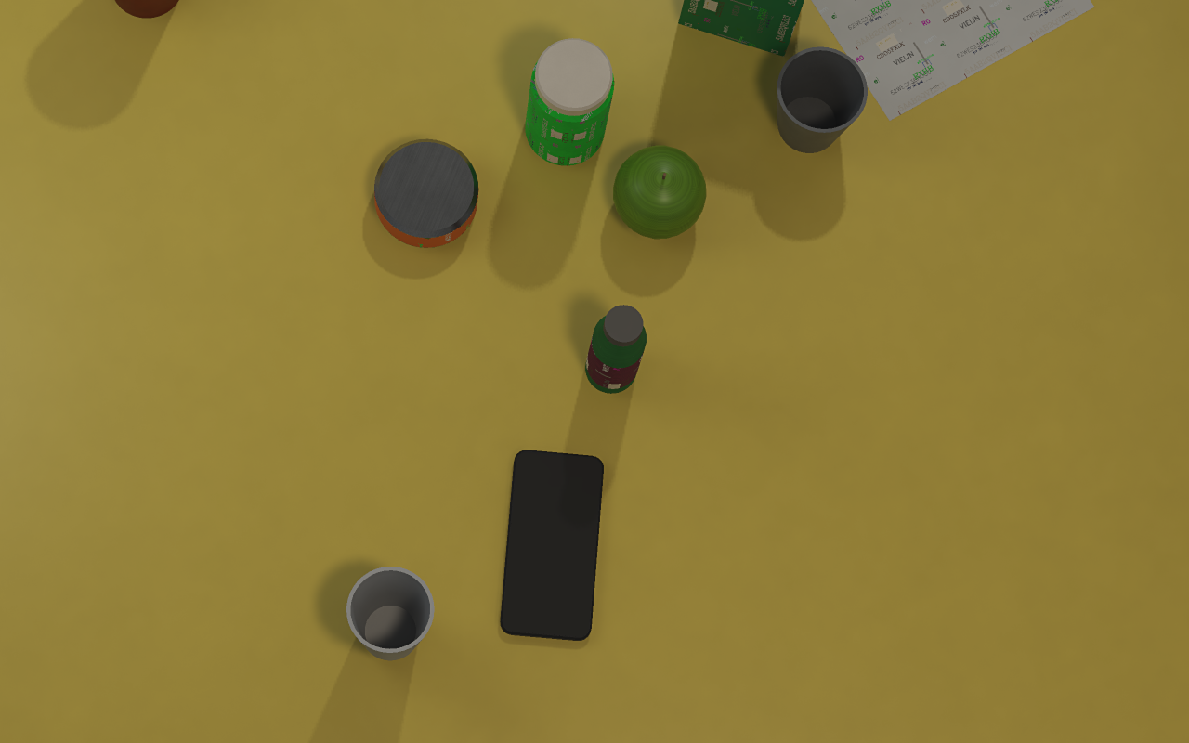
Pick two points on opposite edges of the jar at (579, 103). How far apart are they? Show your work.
True size ≈ 6.4 cm
Edge pixels: (529, 95), (609, 108)
Apparent size = sqrt((609 - 529)^2 + (108 - 95)^2) = 81 px
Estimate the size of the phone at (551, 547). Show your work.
True size ≈ 14.9 cm
Edge pixels: (544, 637), (560, 454)
Apparent size = sqrt((560 - 544)^2 + (637 - 454)^2) = 184 px
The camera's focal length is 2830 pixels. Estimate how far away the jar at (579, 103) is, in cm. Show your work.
Distance from the camera = focal length * true size / apparent size = 2830 * 6.4 / 81 = 223.6 cm
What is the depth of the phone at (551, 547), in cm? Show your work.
Distance from the camera = focal length * true size / apparent size = 2830 * 14.9 / 184 = 229.2 cm
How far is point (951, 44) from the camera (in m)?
2.40
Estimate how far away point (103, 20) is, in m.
2.35
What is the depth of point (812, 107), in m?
2.37
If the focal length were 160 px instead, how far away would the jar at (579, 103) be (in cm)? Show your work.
Distance from the camera = focal length * true size / apparent size = 160 * 6.4 / 81 = 12.6 cm
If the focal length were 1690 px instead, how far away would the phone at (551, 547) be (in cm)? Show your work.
Distance from the camera = focal length * true size / apparent size = 1690 * 14.9 / 184 = 136.9 cm
